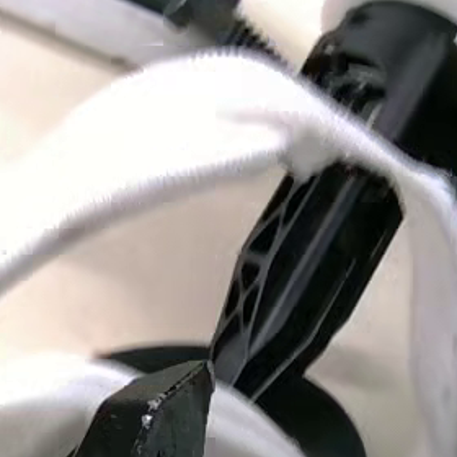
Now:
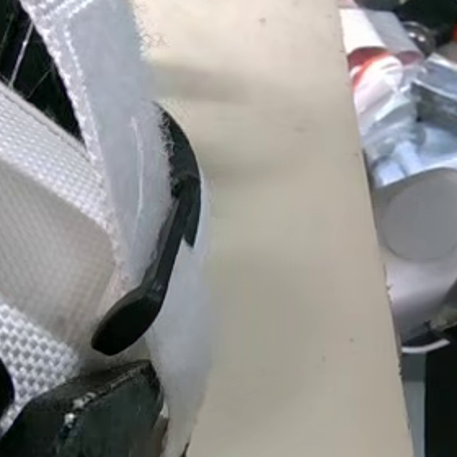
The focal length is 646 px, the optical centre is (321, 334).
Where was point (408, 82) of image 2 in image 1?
hidden
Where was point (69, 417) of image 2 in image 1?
on the gripper
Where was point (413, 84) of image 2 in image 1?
hidden
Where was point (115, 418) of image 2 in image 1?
on the gripper
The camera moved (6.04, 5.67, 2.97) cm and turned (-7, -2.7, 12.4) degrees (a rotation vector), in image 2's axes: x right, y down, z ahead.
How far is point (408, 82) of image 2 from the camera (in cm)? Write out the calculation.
Same point in image 1: hidden, so can't triangulate
Depth by eye ≈ 107.5 cm
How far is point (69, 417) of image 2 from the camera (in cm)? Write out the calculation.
Same point in image 1: it moves with the camera, so can't triangulate
Depth by eye ≈ 7.0 cm
